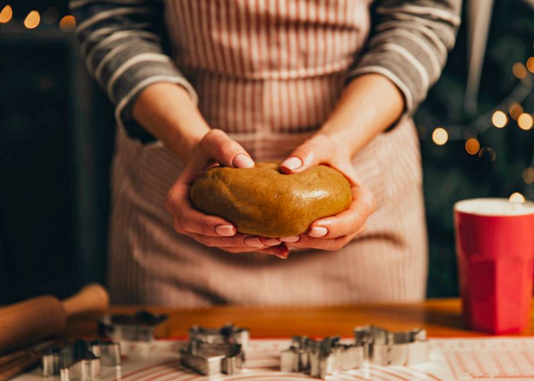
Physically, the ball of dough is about 147 mm in length.
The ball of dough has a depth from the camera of 707 mm.
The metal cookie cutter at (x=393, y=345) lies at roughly 760 mm from the camera.
